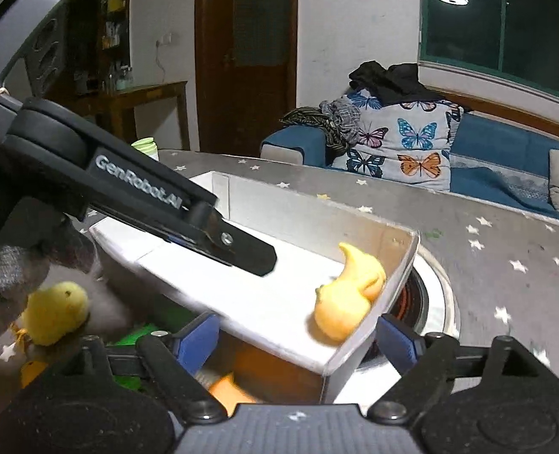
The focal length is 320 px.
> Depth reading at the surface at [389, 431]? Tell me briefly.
Roughly 0.05 metres from the viewpoint.
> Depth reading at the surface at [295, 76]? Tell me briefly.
Roughly 1.97 metres from the viewpoint.
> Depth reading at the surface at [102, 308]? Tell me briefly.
Roughly 0.29 metres from the viewpoint.
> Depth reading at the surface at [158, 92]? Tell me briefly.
Roughly 2.12 metres from the viewpoint.
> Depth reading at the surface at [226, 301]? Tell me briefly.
Roughly 0.30 metres from the viewpoint.
